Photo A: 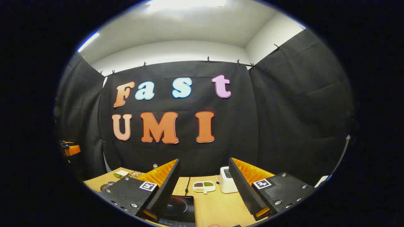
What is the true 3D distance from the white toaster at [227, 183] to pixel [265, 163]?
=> 55.8 cm
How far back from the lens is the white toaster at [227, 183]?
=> 43.8 cm
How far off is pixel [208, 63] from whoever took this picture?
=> 101.6 cm
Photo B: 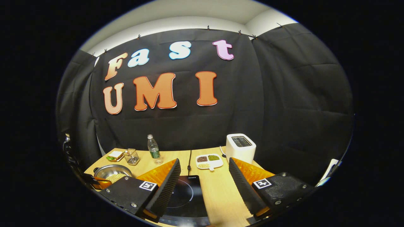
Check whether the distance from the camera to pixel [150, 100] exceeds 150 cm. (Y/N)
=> N
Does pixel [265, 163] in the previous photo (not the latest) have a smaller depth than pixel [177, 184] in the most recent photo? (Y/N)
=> N
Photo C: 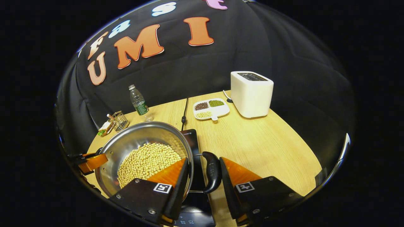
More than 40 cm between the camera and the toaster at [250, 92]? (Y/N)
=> N
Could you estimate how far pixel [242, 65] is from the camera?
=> 57.7 cm
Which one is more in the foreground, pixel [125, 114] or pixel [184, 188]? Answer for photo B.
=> pixel [184, 188]
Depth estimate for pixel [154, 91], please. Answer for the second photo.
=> 69.7 cm
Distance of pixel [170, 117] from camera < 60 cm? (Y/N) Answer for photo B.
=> N
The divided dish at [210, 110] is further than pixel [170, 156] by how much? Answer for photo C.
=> 22.5 cm
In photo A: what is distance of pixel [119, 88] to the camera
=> 81.0 cm
